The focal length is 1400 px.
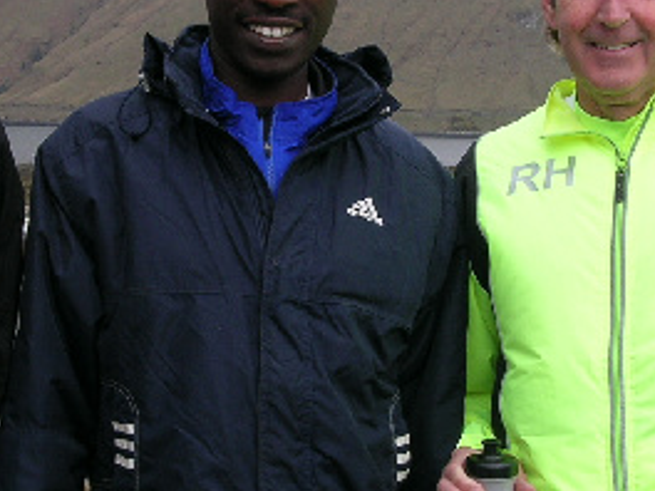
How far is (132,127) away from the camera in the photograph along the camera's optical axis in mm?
2375

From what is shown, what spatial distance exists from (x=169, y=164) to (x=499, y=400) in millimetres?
735

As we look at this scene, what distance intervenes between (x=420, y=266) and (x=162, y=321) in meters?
0.47

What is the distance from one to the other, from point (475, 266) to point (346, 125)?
0.39 meters

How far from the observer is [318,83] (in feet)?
8.51

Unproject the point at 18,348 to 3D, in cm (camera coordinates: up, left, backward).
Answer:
(-17, 52, -231)

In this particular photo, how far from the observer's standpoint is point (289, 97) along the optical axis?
2.51 meters

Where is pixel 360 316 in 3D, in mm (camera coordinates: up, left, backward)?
(-117, -55, -2335)

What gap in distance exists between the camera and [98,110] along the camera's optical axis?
241 cm

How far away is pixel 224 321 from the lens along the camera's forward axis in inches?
89.2

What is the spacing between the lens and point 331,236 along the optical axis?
92.3 inches

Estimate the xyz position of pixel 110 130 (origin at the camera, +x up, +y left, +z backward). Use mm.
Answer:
(198, 371, -2382)

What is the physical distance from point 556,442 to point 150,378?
2.30 feet

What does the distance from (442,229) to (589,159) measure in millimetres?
282

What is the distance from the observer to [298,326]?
2278 millimetres

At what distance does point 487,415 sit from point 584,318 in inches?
12.6

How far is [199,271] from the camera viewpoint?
2.28m

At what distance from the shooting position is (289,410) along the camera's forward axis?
2254 mm
